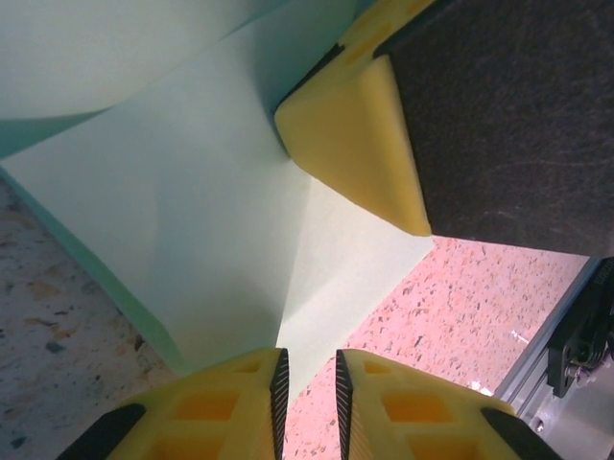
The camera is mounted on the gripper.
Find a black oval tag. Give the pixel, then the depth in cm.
I don't see any black oval tag in this image.
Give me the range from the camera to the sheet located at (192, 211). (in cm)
8.2 centimeters
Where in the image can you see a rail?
(548, 344)
